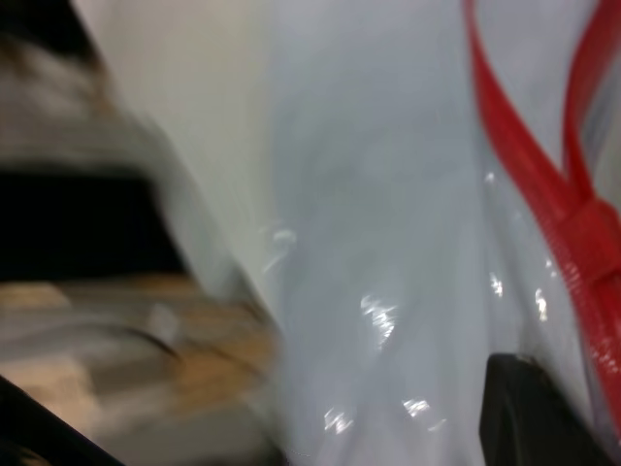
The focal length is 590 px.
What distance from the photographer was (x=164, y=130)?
393mm

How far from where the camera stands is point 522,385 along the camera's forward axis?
0.109 m

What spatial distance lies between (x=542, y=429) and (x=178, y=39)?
0.339 metres

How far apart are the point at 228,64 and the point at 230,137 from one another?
4.0 cm

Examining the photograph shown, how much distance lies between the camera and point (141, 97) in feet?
1.375

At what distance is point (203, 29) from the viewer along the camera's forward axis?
347 mm

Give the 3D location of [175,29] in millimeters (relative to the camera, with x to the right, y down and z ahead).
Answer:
(-82, -131, 374)

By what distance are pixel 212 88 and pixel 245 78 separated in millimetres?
36

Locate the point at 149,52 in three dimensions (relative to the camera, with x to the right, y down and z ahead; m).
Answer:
(-0.106, -0.126, 0.404)

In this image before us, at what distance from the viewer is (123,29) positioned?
43.5 cm

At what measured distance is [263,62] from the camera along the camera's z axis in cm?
30.3

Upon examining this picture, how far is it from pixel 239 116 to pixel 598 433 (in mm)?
254

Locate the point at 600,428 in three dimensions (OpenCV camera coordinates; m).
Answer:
(0.054, 0.035, 0.108)

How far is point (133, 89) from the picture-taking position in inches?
16.83

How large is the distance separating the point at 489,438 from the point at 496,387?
1.3 centimetres

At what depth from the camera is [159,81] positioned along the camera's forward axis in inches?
15.54

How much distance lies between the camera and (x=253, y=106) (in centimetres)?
31.2
